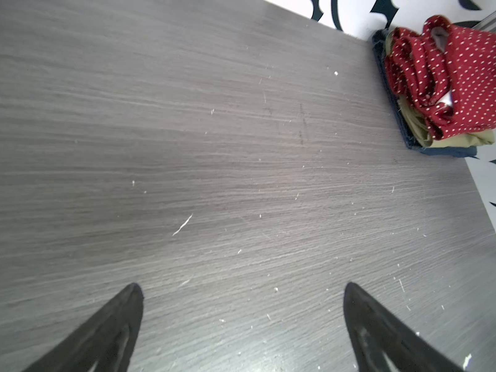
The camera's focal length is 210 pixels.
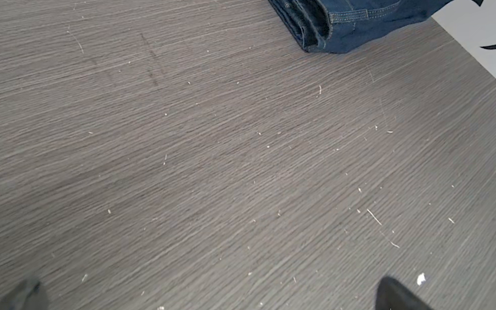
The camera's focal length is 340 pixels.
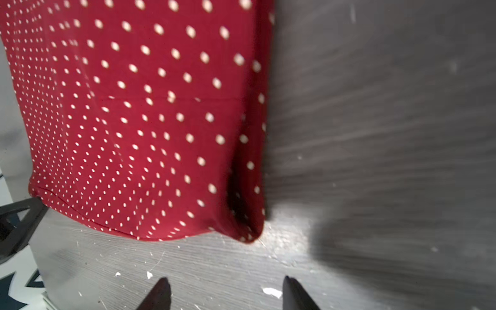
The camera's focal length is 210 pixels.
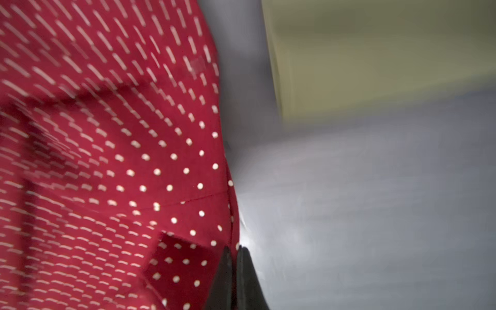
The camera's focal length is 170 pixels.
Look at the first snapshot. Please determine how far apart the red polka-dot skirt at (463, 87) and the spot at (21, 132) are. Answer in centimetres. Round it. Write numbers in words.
fifty-eight centimetres
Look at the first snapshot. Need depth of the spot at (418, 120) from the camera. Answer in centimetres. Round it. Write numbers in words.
thirty-nine centimetres
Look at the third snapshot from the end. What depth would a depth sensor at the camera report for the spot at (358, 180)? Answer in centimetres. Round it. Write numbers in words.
thirty-five centimetres
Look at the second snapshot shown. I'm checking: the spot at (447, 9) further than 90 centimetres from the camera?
no
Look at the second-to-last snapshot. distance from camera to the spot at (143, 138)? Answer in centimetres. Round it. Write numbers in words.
twelve centimetres
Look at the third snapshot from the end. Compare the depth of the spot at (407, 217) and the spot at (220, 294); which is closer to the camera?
the spot at (220, 294)
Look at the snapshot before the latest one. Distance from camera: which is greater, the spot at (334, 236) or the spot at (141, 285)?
the spot at (141, 285)
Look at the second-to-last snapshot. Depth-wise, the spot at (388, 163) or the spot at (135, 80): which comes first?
the spot at (388, 163)
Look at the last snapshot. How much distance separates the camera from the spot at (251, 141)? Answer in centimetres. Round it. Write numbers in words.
fifteen centimetres
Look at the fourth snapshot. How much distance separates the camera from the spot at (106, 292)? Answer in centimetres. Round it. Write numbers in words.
seventeen centimetres
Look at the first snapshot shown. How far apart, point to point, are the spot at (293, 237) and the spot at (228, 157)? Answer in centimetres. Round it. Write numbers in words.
eleven centimetres
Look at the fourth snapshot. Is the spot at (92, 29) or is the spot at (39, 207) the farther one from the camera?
the spot at (39, 207)
